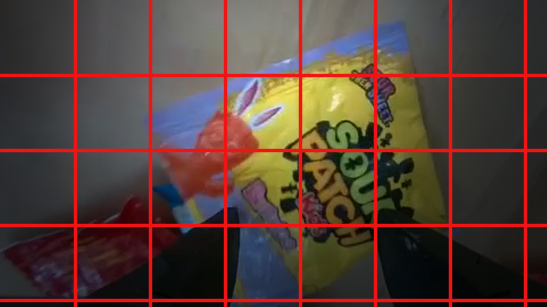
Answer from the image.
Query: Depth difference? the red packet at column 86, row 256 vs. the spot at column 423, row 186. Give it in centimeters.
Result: Around 2.9 cm
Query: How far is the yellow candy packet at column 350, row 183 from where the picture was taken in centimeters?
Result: Around 10.7 cm
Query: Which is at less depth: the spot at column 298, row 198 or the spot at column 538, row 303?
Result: The spot at column 538, row 303
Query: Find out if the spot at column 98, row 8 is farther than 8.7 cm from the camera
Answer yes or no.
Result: Yes
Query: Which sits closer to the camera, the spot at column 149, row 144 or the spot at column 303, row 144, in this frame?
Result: The spot at column 303, row 144
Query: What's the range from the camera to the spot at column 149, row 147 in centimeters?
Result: Around 12.9 cm
